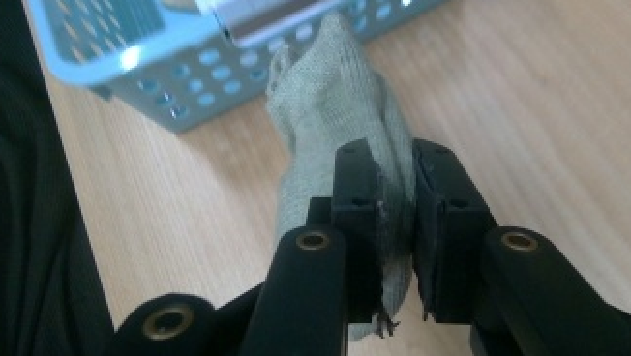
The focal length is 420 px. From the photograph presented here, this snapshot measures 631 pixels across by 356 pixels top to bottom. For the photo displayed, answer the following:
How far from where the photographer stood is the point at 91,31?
20.6 cm

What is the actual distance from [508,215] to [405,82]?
3.53 inches

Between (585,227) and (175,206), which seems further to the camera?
(175,206)

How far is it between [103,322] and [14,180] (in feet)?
0.357

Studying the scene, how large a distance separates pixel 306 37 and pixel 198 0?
0.249 feet

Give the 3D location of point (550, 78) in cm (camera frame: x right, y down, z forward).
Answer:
(12.8, -5.4, 21.6)

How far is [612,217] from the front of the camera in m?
0.193

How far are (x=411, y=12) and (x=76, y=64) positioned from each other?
16.8cm

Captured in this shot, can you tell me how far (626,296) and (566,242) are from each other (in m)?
0.034

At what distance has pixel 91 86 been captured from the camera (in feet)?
0.570

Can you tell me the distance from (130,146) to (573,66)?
0.251 metres

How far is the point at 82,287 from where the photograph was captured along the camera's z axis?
0.901 ft

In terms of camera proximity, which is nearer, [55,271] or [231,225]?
[231,225]

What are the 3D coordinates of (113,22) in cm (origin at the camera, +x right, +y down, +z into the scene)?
(-11.4, -8.9, 24.3)

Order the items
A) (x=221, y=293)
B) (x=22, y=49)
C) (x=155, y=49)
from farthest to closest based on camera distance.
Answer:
(x=22, y=49) > (x=221, y=293) > (x=155, y=49)

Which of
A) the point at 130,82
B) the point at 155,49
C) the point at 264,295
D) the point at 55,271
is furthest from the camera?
the point at 55,271

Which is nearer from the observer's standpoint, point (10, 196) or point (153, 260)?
point (153, 260)

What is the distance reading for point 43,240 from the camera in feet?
0.913

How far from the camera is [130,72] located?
16.3cm

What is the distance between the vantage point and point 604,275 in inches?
7.34

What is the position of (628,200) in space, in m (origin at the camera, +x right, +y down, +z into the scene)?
(0.153, 0.011, 0.194)

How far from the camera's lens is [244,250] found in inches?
8.58

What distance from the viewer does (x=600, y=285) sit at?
186mm
